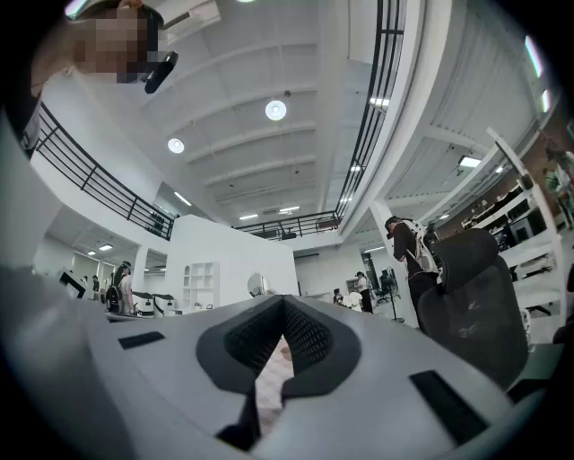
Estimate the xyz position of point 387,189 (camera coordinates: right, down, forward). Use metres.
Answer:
(1.769, -0.686, 1.988)

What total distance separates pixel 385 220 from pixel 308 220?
3.275 meters

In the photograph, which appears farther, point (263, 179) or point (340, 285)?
point (263, 179)

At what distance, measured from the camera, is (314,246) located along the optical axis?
178.26 inches

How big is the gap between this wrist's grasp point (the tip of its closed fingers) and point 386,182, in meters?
2.526

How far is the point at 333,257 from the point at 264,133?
17.792ft

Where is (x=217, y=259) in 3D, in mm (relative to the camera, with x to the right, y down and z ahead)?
(-1758, 794, 3262)

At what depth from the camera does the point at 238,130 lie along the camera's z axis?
421.1 cm

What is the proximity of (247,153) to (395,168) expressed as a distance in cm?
524.0

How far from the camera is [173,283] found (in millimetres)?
3092

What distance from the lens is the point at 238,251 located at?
329.0 centimetres

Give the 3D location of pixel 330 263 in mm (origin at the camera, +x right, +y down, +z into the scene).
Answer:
(1778, 1382, 5096)

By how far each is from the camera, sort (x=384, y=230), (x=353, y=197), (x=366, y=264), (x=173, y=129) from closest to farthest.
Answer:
(x=384, y=230) → (x=353, y=197) → (x=173, y=129) → (x=366, y=264)

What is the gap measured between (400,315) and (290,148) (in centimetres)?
664.9

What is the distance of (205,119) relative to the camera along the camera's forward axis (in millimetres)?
3516

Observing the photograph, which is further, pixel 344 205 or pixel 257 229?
pixel 257 229

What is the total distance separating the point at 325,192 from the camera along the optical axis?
595.5 centimetres

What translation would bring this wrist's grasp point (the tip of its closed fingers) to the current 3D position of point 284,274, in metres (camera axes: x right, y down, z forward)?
(-0.005, 0.973, 2.834)

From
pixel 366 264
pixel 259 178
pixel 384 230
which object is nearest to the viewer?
pixel 384 230

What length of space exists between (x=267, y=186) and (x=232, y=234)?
4058 millimetres

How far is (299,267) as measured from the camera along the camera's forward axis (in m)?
5.218

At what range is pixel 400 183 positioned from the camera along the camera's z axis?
2265 mm

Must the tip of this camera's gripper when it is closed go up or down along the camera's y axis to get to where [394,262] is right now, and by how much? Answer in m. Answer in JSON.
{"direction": "down", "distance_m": 0.524}

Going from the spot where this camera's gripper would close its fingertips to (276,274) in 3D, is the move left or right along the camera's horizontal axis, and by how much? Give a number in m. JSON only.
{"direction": "left", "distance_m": 0.186}

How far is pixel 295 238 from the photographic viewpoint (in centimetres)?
476.3

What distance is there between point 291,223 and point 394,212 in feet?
11.332

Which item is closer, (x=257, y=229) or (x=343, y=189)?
(x=343, y=189)
